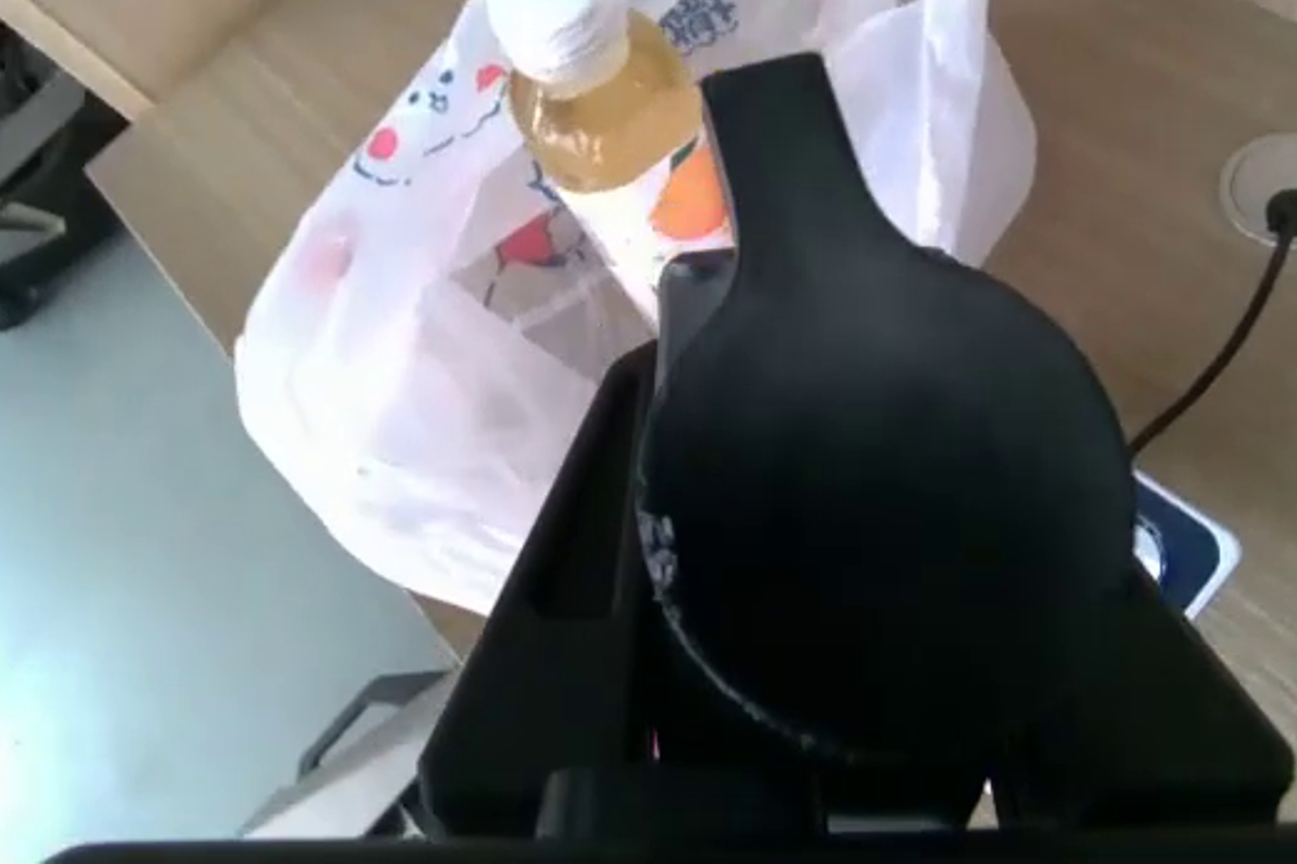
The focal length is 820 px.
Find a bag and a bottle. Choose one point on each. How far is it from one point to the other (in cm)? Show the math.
Bag: at (441, 319), depth ≈ 34.1 cm
Bottle: at (603, 90), depth ≈ 25.0 cm
Gap across the image ≈ 10.0 cm
Depth gap = 34.1 − 25.0 = 9.1 cm
Straight-line distance = √(gap across the image² + depth gap²) = √(10.0² + 9.1²) = 13.5 cm
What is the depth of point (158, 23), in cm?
54.4
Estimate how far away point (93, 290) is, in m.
1.56
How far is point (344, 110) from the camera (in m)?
0.52
